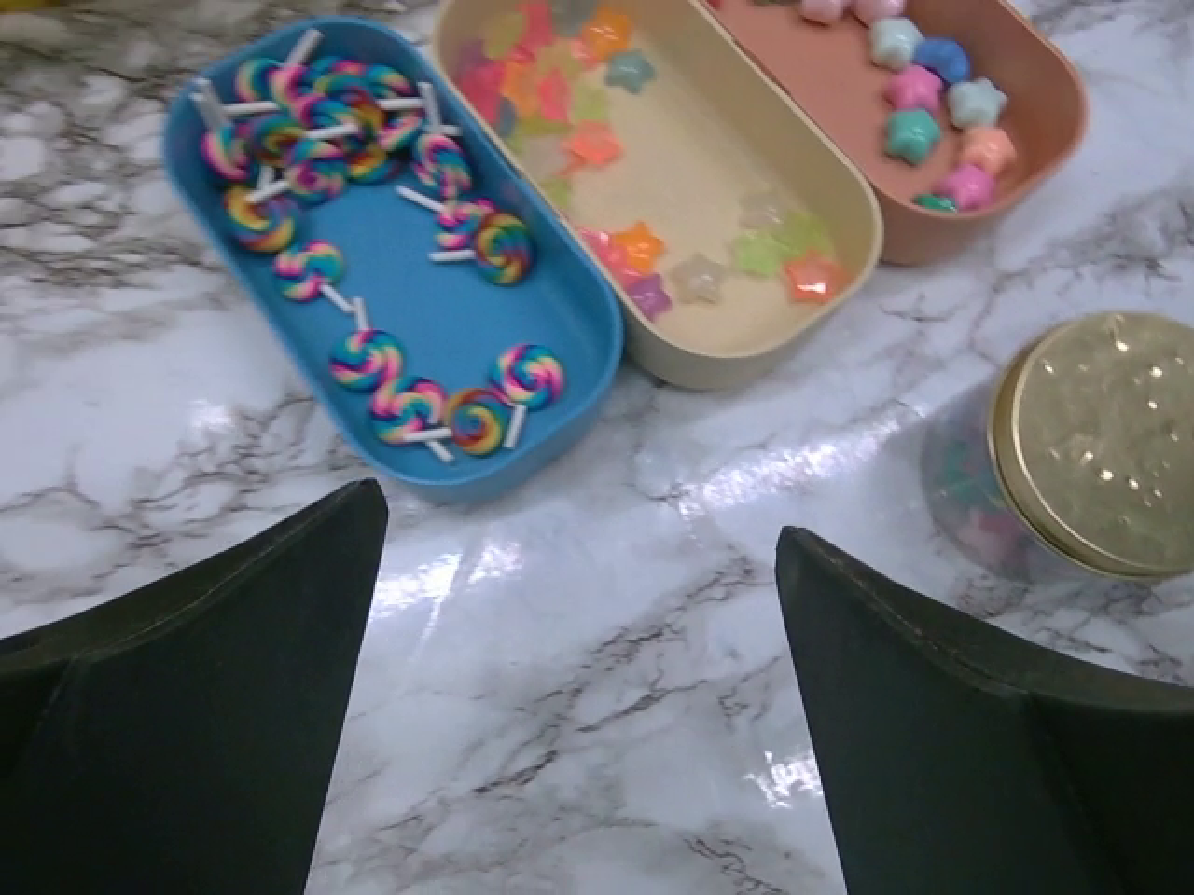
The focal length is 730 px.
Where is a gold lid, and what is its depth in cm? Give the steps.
Location: (1092, 414)
Opposite edges: (1092, 317), (1092, 567)
Size in pixels = 567 - 317 = 250 px
Real size ≈ 7.9 cm
Distance from the camera = focal length × real size / size in pixels = 730 × 7.9 / 250 = 23.1 cm
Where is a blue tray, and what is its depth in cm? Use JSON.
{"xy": [454, 321], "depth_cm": 28.6}
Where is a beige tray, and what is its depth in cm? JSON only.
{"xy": [715, 135], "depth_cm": 31.1}
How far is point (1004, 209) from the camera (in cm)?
27.0
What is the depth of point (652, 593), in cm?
26.7
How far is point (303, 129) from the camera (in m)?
0.276
